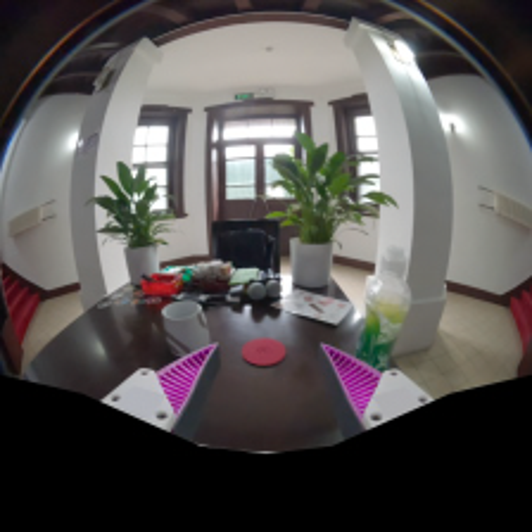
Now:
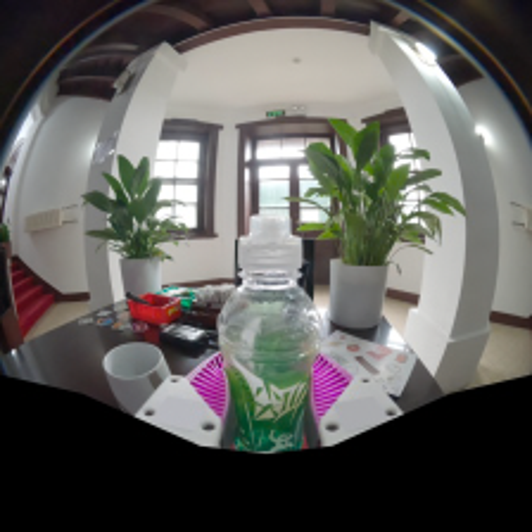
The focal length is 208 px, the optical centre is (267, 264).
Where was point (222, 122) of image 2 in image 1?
[190, 105]
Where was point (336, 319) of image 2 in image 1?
[296, 281]
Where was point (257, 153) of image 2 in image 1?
[224, 133]
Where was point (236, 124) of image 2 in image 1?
[204, 107]
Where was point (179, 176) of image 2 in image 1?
[149, 161]
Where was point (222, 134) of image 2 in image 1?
[190, 117]
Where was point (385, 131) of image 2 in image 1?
[352, 113]
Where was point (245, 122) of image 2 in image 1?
[214, 105]
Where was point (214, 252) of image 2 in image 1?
[186, 231]
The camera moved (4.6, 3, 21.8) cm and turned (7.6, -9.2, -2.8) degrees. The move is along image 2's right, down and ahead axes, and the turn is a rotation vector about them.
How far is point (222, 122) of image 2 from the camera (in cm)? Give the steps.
In image 1: (190, 105)
Lens distortion: too large to triangulate
Estimated depth: about 291.3 cm
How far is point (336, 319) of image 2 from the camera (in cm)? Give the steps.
In image 1: (296, 281)
Lens distortion: small
With the camera's turn undone = (296, 281) rotated by (-7.6, 9.2, 2.8) degrees = (331, 313)
Shift in y = 313 - 319 = -6 px, too small to triangulate
Estimated depth: about 51.0 cm
